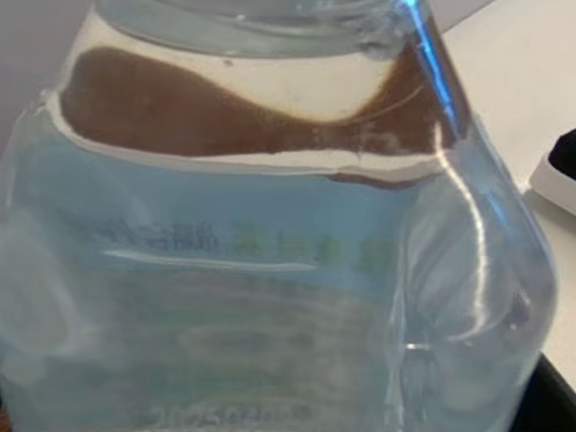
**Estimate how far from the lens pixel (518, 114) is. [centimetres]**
Maybe 45.8 centimetres.

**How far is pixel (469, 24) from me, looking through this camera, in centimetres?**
Roughly 54.7 centimetres.

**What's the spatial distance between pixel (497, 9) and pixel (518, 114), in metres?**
Just about 0.143 metres.

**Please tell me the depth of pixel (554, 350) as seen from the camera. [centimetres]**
Somewhere near 30.7 centimetres.

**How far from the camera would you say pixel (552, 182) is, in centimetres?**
36.2 centimetres or so.

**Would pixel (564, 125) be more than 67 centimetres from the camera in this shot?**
Nope

